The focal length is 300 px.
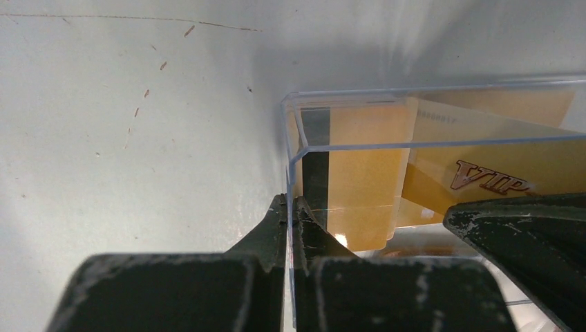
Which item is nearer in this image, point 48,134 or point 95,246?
point 48,134

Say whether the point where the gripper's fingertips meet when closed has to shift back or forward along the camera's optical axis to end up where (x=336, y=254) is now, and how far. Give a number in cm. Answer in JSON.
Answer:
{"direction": "back", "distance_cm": 6.9}

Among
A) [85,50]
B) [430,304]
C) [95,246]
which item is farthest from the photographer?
[95,246]

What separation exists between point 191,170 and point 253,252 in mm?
91

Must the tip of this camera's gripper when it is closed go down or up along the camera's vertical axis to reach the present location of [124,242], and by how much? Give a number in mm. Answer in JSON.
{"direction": "down", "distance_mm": 26}

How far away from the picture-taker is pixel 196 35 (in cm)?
12.6

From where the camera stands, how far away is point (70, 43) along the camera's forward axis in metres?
0.122

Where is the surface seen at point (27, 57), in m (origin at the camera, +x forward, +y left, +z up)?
(0.123, 0.111, 0.045)

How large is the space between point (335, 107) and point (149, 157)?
0.316 feet

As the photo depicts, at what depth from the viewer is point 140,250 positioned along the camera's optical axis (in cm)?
18.0

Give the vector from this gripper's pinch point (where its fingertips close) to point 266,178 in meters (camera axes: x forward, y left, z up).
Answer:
(0.016, 0.014, 0.012)

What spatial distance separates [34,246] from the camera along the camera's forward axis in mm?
170

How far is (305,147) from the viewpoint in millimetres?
118

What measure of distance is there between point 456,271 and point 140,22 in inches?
5.48

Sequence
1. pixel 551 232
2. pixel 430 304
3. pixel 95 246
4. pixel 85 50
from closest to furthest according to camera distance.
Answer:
pixel 430 304
pixel 551 232
pixel 85 50
pixel 95 246

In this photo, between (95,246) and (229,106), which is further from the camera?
(95,246)

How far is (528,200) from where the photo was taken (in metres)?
0.111

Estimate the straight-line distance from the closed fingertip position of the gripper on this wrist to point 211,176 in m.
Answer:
0.047

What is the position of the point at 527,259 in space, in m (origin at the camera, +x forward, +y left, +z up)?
(0.114, -0.090, -0.036)

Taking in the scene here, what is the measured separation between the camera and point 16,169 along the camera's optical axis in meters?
0.146

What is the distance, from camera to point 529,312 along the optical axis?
264 mm

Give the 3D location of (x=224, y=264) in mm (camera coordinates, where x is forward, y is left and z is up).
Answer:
(34, 8, -11)

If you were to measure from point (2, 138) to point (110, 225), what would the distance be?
6.4cm

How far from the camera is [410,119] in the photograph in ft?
0.448

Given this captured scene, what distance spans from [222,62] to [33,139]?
0.098m

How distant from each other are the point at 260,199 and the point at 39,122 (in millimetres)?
112
